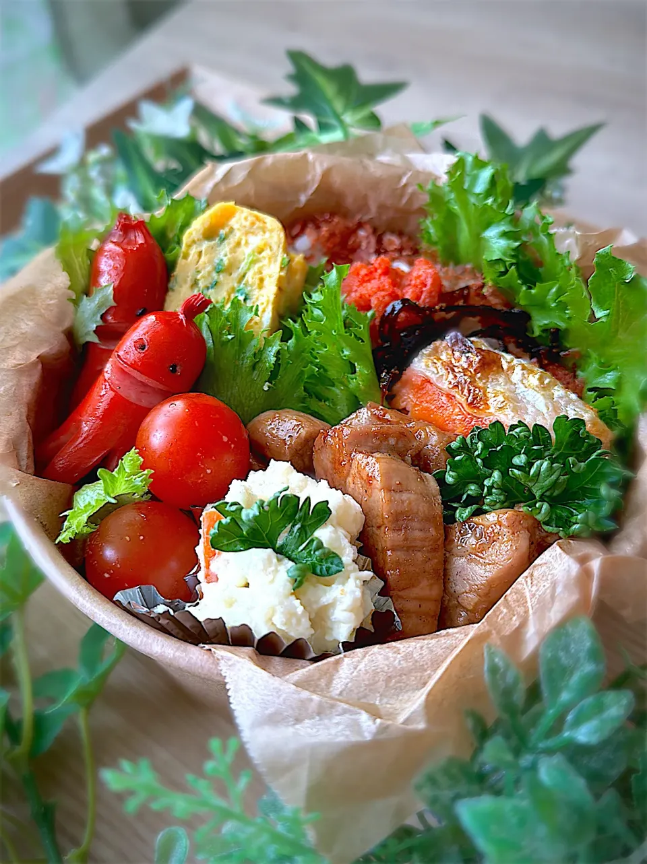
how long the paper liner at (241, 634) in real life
Roughly 5.6 centimeters.

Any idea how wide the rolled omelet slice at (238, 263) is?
My estimate is 3.1 centimeters.

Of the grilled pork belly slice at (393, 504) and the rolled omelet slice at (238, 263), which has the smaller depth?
The grilled pork belly slice, by the look of it.

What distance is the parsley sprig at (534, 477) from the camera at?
Estimated at 24.1 centimeters.

